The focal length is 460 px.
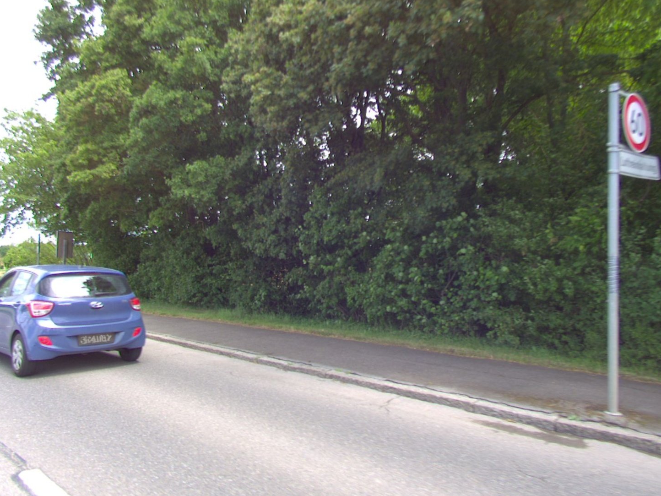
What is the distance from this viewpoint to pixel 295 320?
12.6m

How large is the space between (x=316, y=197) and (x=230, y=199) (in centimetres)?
395

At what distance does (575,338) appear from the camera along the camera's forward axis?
752 centimetres

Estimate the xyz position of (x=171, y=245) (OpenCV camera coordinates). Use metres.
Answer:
(-5.70, -0.08, 16.21)

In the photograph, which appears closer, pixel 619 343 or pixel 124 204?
pixel 619 343

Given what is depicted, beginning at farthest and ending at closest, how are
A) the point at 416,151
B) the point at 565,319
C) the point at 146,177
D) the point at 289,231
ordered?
the point at 146,177 → the point at 289,231 → the point at 416,151 → the point at 565,319

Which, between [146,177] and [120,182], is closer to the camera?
[120,182]

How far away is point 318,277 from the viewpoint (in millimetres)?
12539

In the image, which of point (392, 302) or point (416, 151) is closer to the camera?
point (416, 151)

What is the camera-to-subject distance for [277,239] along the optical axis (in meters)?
11.5

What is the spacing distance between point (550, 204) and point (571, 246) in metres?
1.32

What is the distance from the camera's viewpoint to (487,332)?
9810mm

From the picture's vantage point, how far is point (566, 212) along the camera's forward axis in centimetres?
838

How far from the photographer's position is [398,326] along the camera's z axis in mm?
11396

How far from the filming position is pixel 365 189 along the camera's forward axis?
28.3 feet

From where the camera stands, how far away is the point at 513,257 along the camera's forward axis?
8.43 meters

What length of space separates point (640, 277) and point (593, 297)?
77cm

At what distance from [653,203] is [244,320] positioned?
8.92 m

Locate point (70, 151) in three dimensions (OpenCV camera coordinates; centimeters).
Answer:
(-871, -312, 1512)

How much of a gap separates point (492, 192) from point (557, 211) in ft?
4.40

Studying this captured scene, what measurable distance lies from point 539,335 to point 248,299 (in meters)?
8.41

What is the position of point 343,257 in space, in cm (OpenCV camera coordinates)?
(31, 21, 1086)

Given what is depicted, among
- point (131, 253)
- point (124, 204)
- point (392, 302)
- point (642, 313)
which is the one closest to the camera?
point (642, 313)
